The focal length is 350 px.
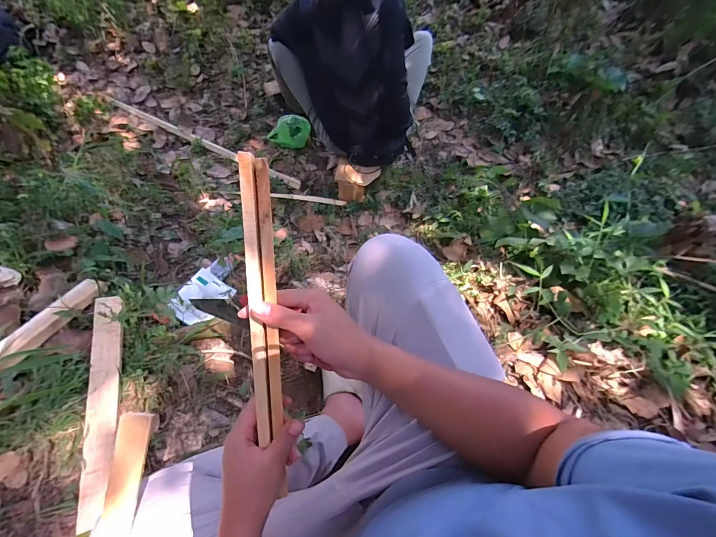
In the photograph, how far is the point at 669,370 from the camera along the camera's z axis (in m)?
0.971

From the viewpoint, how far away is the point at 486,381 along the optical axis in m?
0.392

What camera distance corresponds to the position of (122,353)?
0.777m

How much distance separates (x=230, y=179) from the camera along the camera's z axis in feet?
5.298

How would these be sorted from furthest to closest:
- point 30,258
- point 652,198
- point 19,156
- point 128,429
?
1. point 652,198
2. point 19,156
3. point 30,258
4. point 128,429

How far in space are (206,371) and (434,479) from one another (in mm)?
615

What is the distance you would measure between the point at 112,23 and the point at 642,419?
2.986 m

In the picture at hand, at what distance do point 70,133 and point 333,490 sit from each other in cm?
205.6

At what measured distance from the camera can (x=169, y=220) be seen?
1.335 meters

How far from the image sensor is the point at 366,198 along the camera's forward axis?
1.596 metres

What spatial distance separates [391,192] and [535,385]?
3.335ft

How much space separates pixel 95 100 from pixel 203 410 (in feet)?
5.944

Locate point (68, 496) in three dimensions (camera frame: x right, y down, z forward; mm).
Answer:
(-510, 402, 598)

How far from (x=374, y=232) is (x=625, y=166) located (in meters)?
1.418

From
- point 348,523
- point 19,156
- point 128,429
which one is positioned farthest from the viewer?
point 19,156

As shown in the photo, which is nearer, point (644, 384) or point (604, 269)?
point (644, 384)

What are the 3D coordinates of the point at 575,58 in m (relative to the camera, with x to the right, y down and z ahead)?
(1.254, -1.214, 2.046)

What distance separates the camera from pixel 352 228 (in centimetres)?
151.6

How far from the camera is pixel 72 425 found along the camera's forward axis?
0.662 meters

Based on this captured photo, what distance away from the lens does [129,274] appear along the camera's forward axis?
1051 millimetres

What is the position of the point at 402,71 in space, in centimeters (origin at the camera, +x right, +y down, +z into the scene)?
(17.4, -77.1, 137.3)

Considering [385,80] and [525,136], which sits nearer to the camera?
[385,80]
